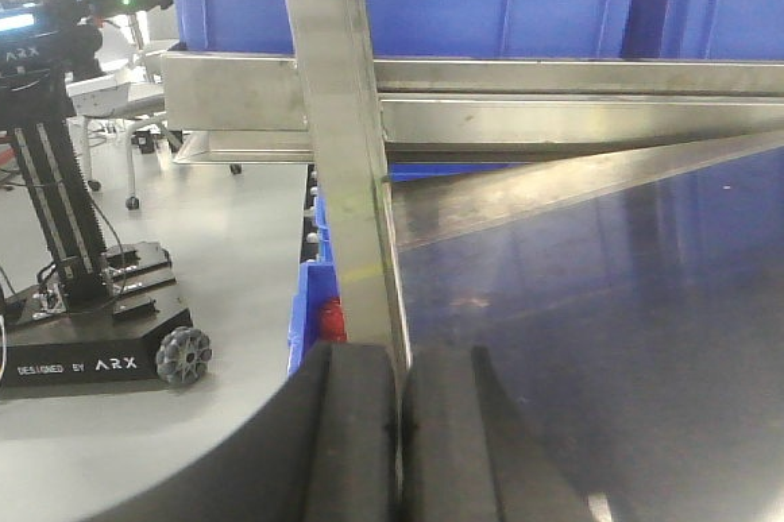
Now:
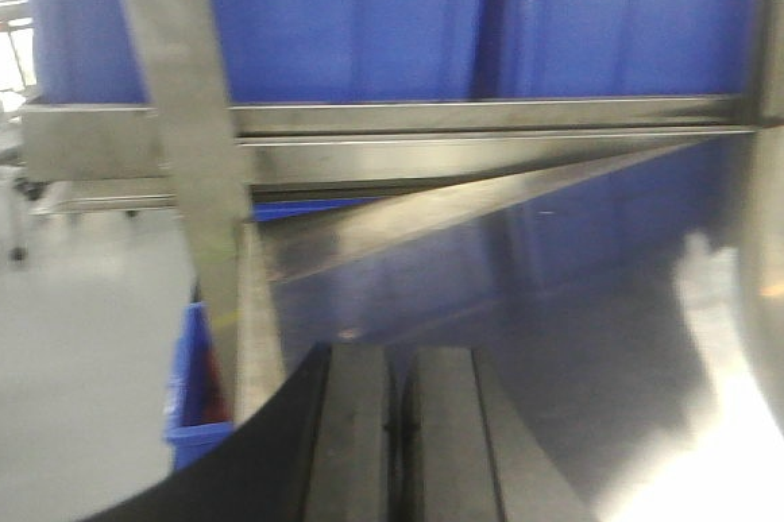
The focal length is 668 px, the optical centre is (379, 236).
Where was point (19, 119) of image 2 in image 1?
[167, 75]
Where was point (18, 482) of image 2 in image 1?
[129, 414]
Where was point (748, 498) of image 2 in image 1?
out of view
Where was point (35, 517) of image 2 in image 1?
[144, 448]
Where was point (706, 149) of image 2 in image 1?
out of view
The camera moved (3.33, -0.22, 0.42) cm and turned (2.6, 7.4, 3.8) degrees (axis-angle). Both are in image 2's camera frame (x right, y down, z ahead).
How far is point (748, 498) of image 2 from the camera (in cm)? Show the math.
Match in image 1: out of view, so can't triangulate
Depth by eye ≈ 28.0 cm
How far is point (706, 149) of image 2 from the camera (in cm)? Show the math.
Match in image 1: out of view, so can't triangulate
Depth by eye ≈ 69.9 cm
